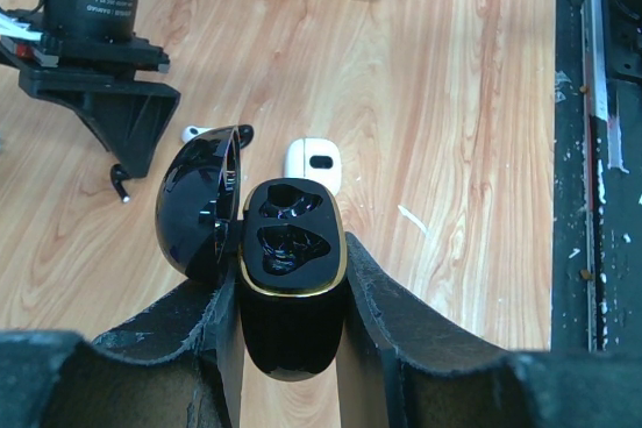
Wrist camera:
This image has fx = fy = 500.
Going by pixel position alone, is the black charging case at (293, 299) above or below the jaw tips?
below

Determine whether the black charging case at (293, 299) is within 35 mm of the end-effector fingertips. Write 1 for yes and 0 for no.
0

